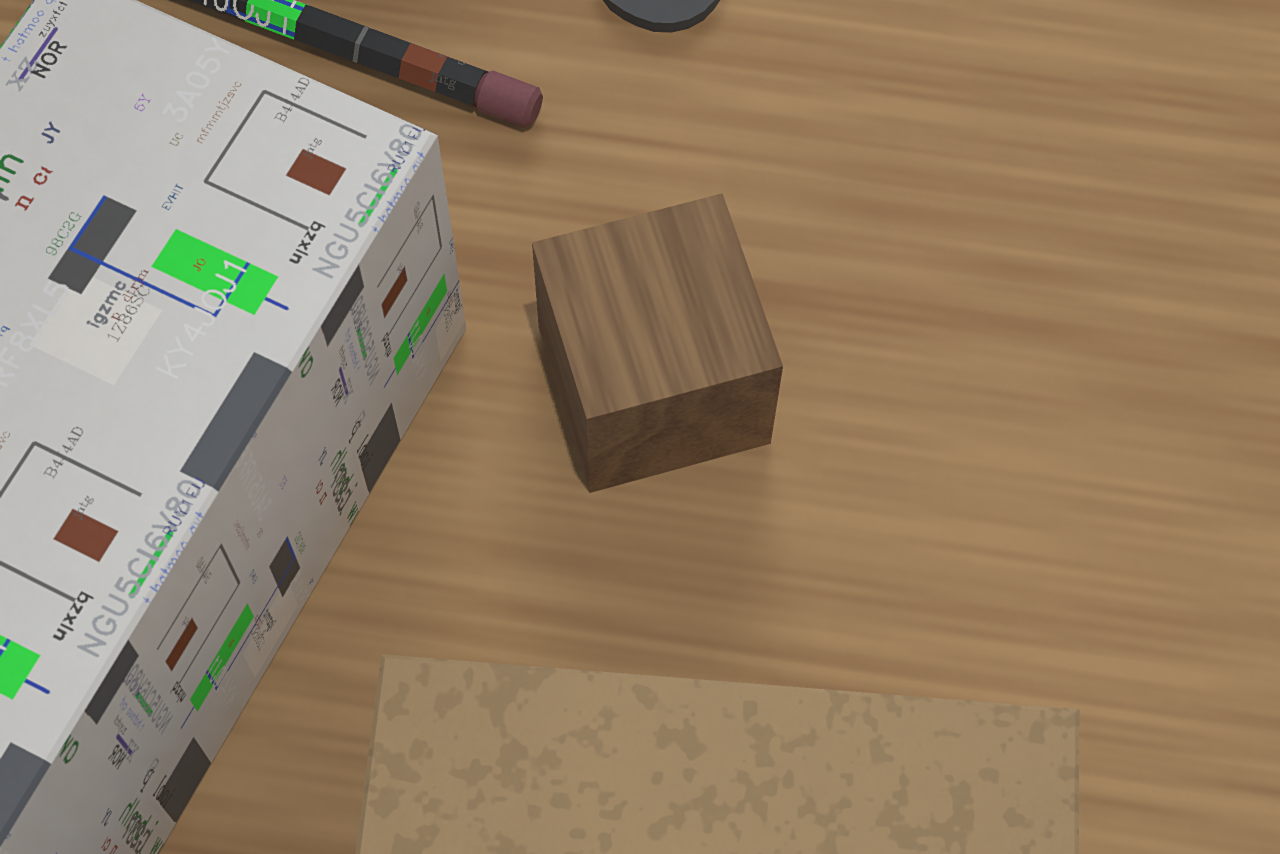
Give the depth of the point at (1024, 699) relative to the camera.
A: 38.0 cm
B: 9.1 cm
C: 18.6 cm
A
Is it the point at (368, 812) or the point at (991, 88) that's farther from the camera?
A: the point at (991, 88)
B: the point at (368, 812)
A
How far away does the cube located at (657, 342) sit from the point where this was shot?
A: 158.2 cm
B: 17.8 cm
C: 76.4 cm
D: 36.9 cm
D
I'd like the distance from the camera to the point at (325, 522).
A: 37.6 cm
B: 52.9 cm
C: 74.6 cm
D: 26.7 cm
A
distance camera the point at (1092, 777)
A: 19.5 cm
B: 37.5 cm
B
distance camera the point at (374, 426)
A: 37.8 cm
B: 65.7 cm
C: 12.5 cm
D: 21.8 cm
A
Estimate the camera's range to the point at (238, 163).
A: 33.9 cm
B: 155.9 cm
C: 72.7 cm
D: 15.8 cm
A
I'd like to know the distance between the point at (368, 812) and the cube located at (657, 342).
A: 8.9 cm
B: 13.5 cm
A
